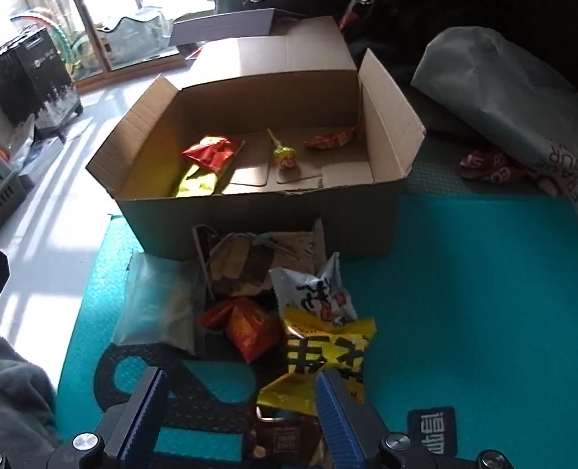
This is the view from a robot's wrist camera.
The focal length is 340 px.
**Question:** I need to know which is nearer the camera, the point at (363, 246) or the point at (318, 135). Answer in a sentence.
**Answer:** Comparing the point at (363, 246) with the point at (318, 135), the nearer to the camera is the point at (363, 246).

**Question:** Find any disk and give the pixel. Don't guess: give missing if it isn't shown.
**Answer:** missing

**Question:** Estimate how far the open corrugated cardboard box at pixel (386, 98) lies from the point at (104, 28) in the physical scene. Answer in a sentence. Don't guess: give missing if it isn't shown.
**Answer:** The open corrugated cardboard box at pixel (386, 98) lies at a distance from the point at (104, 28) of about 2.755 m.

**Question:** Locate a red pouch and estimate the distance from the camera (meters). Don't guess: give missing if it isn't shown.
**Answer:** (249, 332), 0.227 m

